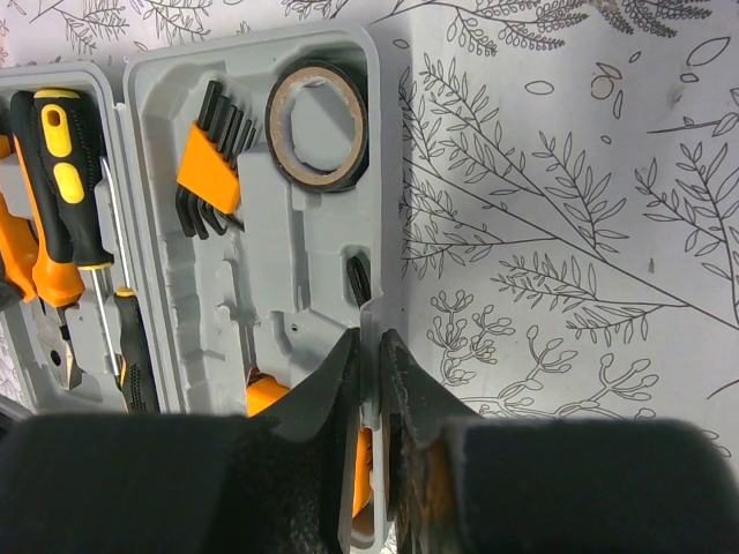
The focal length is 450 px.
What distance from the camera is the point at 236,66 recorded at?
0.158m

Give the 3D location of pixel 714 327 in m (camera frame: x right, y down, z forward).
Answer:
(0.094, 0.012, 0.124)

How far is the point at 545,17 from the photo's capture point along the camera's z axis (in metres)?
0.124

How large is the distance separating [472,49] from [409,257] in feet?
0.231

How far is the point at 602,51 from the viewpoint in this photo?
119mm

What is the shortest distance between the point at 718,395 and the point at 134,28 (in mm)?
266

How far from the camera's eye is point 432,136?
149mm

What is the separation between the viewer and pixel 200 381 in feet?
0.730

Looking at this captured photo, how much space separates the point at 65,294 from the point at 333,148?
0.181m

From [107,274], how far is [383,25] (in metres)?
0.180

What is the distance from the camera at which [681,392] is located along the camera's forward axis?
0.132 metres

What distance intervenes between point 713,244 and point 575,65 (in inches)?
2.39

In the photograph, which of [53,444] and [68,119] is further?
[68,119]

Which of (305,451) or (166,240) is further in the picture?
(166,240)

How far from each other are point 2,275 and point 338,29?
0.229 meters

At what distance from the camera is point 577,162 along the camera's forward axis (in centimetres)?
13.0

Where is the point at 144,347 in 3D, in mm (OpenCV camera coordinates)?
(-116, 33, 228)

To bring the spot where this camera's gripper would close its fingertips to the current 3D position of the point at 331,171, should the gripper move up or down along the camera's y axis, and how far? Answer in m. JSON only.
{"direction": "up", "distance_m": 0.056}

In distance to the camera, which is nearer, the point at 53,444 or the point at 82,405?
the point at 53,444

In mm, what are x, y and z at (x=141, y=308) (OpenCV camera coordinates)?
(-110, 12, 213)

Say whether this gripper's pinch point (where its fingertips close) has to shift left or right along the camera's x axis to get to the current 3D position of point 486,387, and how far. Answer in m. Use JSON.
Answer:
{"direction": "right", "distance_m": 0.042}

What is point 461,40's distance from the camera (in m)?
0.136

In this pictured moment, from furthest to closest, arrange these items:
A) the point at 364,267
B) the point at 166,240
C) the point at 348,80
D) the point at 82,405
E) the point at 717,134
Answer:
the point at 82,405
the point at 166,240
the point at 364,267
the point at 348,80
the point at 717,134

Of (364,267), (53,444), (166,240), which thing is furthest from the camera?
(166,240)

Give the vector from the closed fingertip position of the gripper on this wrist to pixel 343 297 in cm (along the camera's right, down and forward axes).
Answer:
(-1.0, -1.3, 2.0)

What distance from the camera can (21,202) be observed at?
231 millimetres

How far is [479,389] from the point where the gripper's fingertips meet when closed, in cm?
4.8
